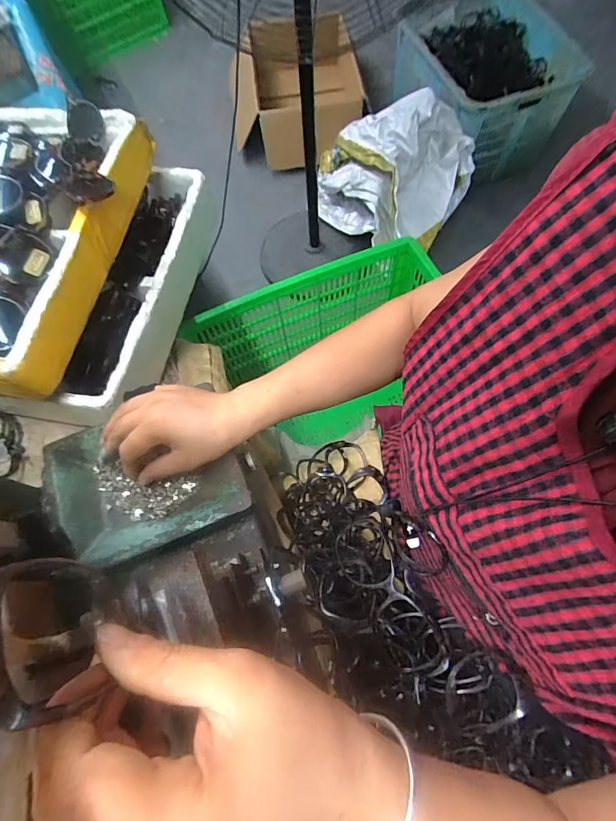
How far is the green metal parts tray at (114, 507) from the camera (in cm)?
40.4
